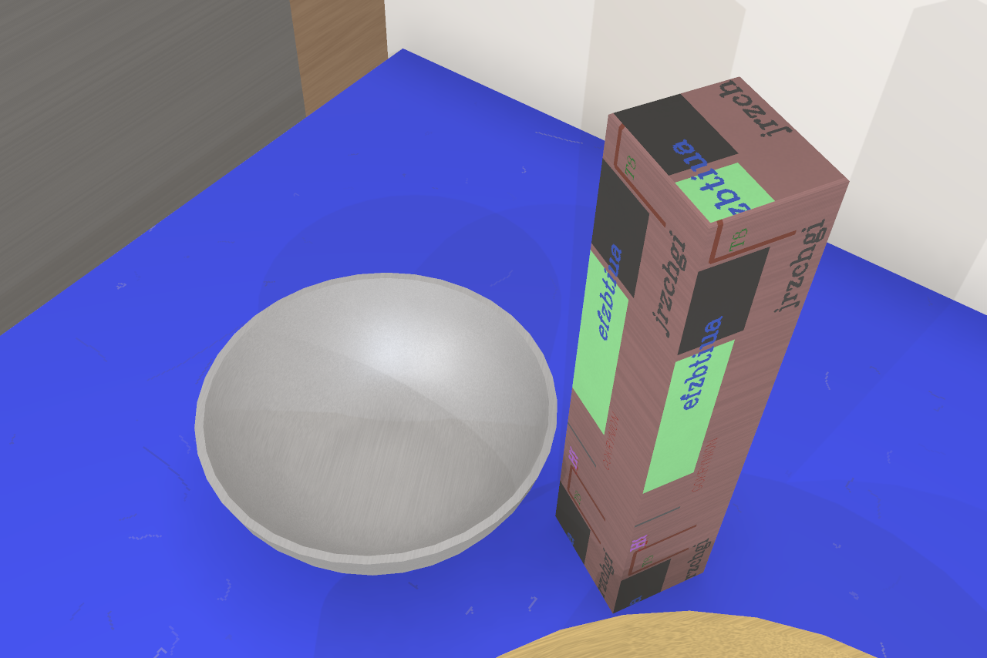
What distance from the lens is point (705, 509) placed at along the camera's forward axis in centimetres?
33.7

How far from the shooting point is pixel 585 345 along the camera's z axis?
310mm

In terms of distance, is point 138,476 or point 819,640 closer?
point 819,640

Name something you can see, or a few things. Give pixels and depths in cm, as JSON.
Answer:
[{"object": "bowl", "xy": [376, 422], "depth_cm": 41.6}]

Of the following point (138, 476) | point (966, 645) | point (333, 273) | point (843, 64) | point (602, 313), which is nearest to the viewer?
point (602, 313)

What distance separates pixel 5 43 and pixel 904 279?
454 millimetres

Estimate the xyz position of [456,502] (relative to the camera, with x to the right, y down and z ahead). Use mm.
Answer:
(-14, 67, 391)

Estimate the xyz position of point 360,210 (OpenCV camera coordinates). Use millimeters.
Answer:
(-66, -58, 505)

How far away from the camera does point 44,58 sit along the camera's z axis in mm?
533

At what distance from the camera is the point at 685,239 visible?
23.4cm

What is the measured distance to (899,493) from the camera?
1.327ft

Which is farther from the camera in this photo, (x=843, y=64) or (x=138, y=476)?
(x=843, y=64)

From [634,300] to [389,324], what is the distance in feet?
0.559

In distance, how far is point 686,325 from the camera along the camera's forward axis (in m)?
0.249

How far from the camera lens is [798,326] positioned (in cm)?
46.1

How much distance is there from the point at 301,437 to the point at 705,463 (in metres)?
0.171

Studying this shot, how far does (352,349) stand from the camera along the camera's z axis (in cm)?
42.0

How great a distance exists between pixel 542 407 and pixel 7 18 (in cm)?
34.1
